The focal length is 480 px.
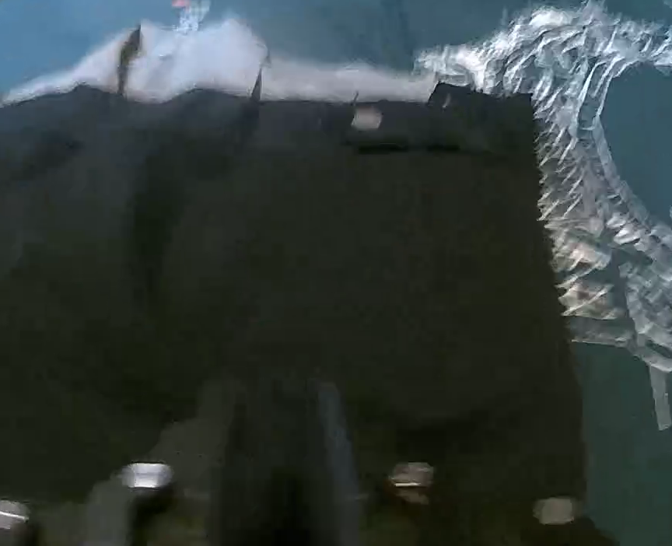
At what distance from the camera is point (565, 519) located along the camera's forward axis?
0.239 ft

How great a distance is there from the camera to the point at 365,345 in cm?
16.2

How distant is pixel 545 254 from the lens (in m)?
0.188

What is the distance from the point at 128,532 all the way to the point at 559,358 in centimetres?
14.7

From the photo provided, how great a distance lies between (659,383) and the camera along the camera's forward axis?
143mm

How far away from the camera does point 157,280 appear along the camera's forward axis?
0.183 metres

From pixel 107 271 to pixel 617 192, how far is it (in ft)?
0.786

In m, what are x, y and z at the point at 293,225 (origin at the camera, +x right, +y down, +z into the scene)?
(-0.017, -0.019, 0.194)

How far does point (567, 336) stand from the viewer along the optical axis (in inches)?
6.44

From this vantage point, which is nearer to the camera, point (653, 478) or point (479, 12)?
point (653, 478)

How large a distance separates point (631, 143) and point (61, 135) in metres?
0.338

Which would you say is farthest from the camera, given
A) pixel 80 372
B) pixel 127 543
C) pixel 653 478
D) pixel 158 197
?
pixel 158 197

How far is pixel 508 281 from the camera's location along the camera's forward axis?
0.579 feet

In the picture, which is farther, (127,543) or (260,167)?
(260,167)

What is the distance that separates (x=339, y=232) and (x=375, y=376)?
64 millimetres

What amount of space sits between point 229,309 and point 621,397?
0.147 m

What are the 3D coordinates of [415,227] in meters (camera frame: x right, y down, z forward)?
(0.033, -0.018, 0.194)

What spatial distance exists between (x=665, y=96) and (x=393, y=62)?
0.187 meters

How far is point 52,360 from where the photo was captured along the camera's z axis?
169mm

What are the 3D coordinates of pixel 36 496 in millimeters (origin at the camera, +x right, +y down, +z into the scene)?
(-108, 84, 138)

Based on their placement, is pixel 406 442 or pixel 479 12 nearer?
pixel 406 442

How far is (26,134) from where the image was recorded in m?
0.259

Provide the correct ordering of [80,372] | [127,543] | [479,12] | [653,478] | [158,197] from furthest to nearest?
[479,12] → [158,197] → [80,372] → [653,478] → [127,543]
